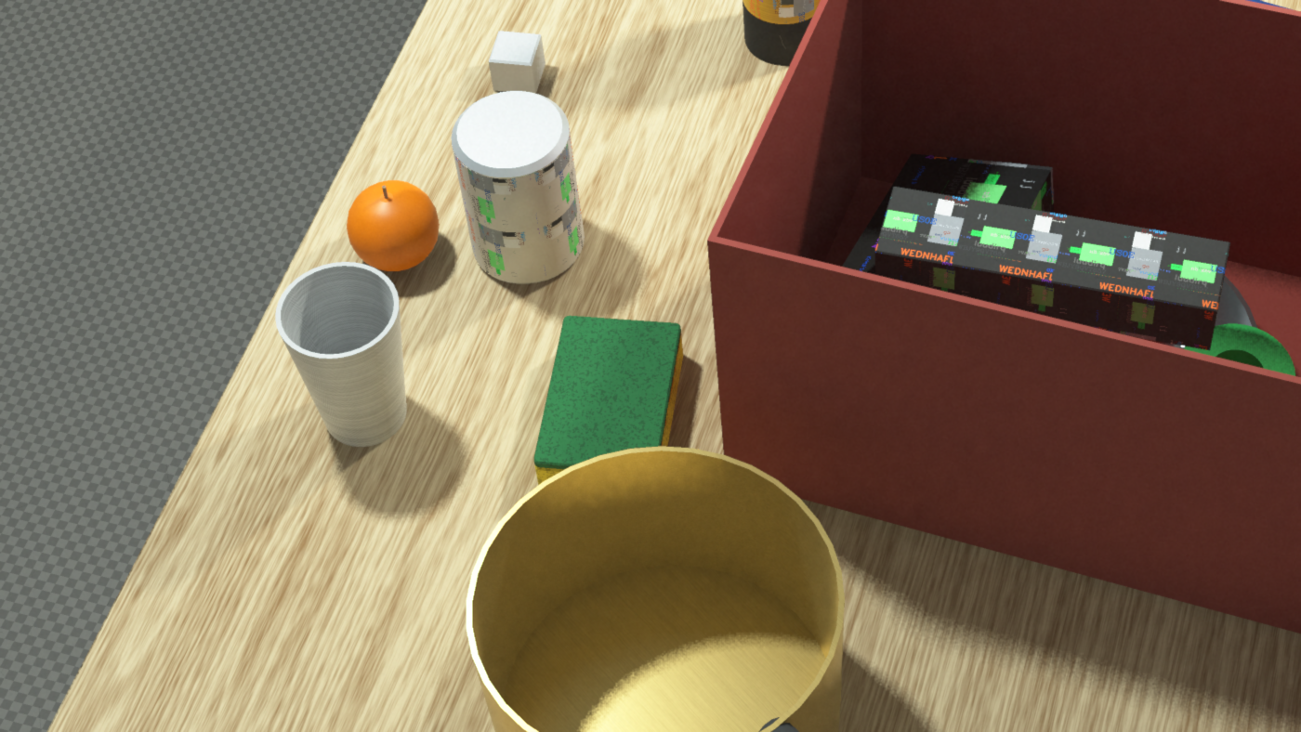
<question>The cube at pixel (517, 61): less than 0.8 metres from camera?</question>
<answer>No.</answer>
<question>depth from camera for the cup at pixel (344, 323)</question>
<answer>Roughly 1.46 metres.</answer>
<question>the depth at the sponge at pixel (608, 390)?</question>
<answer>Roughly 1.45 metres.</answer>
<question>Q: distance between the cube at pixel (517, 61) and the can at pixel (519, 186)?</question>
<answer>Roughly 0.19 metres.</answer>
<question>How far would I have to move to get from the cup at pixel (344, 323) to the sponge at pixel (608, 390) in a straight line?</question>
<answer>Roughly 0.17 metres.</answer>
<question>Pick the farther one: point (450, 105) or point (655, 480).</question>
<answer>Point (450, 105).</answer>
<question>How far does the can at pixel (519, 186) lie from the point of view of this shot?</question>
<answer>Roughly 1.46 metres.</answer>
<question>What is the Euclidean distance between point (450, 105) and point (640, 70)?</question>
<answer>Roughly 0.13 metres.</answer>
